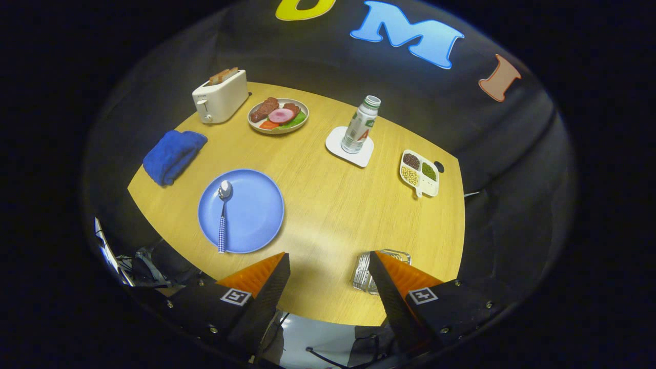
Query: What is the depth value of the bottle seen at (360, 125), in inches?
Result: Approx. 14.6 in.
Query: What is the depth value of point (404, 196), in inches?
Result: Approx. 17.4 in.
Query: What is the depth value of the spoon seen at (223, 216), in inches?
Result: Approx. 11.8 in.
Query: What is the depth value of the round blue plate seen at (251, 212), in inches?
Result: Approx. 13.0 in.
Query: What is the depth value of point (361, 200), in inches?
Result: Approx. 16.1 in.
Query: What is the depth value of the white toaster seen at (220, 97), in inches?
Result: Approx. 13.6 in.
